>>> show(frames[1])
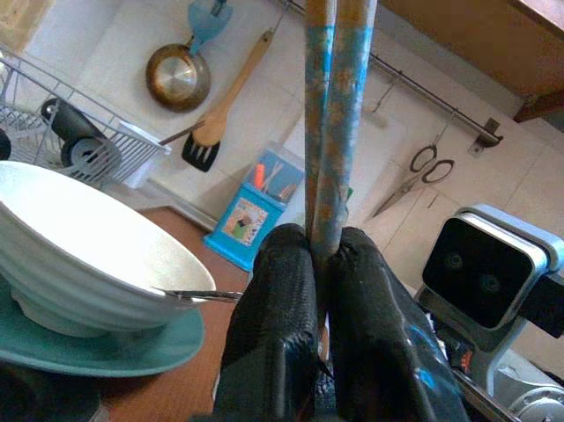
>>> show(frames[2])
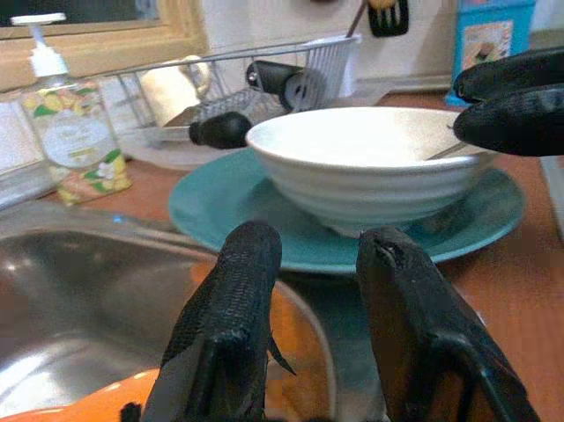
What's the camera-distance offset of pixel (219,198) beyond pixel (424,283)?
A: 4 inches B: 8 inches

B: 8 inches

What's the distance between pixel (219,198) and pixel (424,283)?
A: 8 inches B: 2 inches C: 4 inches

A: 8 inches

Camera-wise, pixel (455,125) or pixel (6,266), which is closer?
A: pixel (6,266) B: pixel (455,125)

B: pixel (455,125)

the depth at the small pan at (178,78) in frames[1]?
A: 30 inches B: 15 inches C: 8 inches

A: 30 inches

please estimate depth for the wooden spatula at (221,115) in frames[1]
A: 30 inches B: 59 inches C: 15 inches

A: 30 inches

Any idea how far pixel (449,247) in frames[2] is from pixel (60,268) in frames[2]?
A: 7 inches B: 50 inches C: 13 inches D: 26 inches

C: 13 inches

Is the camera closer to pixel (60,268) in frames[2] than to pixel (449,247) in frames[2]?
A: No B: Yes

A: No

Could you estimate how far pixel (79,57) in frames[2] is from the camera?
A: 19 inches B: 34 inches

A: 19 inches

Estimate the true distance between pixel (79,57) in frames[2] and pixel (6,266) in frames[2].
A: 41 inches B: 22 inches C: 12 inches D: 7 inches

C: 12 inches

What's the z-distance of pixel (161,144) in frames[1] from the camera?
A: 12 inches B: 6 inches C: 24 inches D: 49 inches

C: 24 inches

